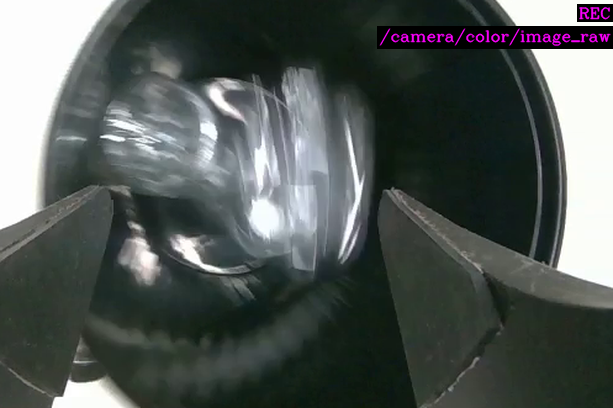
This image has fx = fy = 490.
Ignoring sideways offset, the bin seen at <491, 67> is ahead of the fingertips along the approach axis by 10.5 cm.
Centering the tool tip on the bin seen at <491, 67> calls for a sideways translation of 12.2 cm to the right.
